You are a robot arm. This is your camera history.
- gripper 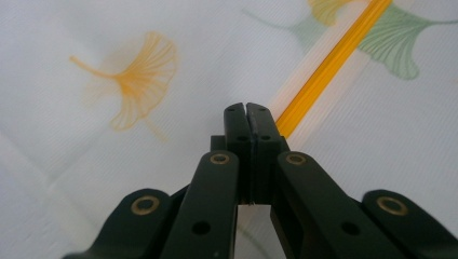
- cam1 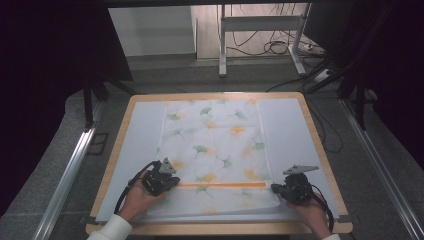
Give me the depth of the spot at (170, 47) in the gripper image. approximately 130 millimeters
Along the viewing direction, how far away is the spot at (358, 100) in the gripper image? approximately 120 millimeters
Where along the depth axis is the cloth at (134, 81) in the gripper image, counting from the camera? approximately 126 millimeters
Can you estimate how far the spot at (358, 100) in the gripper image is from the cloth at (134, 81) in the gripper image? approximately 118 millimeters
